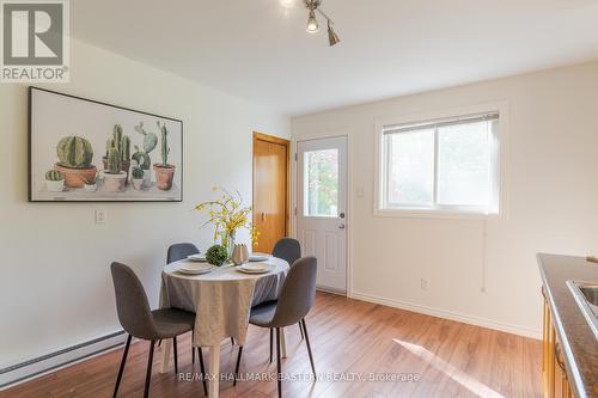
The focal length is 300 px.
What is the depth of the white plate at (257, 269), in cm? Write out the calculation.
Opposite edges: (236, 268), (273, 268)
Real span ≈ 25.2 cm
Apparent span = 273 - 236 = 37 px
Distance = focal length × real span / apparent span = 300 × 25.2 / 37 = 204.3 cm
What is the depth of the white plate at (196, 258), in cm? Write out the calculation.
Opposite edges: (187, 258), (206, 258)
Real span ≈ 15.2 cm
Apparent span = 206 - 187 = 19 px
Distance = focal length × real span / apparent span = 300 × 15.2 / 19 = 240.0 cm
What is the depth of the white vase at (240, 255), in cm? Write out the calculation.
Opposite edges: (240, 243), (240, 265)
Real span ≈ 16.4 cm
Apparent span = 265 - 243 = 22 px
Distance = focal length × real span / apparent span = 300 × 16.4 / 22 = 223.6 cm
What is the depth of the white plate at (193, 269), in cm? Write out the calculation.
Opposite edges: (176, 269), (214, 269)
Real span ≈ 26.0 cm
Apparent span = 214 - 176 = 38 px
Distance = focal length × real span / apparent span = 300 × 26.0 / 38 = 205.3 cm
